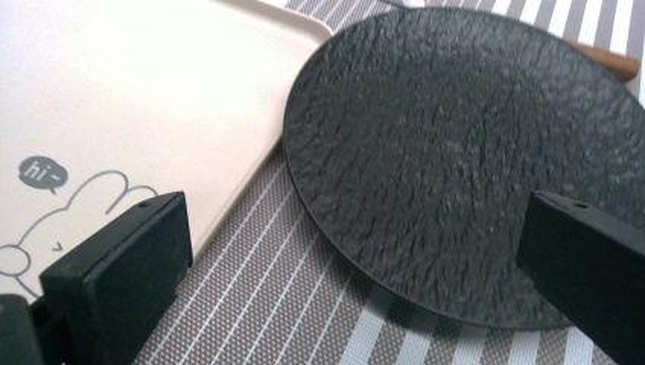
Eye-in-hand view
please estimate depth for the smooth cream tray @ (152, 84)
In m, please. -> Estimated at 0.222 metres.
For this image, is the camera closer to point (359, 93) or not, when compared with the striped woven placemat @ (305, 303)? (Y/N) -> N
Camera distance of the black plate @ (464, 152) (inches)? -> Approximately 7.6 inches.
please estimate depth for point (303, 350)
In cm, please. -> Approximately 15.2 centimetres.
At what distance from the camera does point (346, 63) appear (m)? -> It's about 0.211 metres away.
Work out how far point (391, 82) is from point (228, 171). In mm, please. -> 116 millimetres or so.
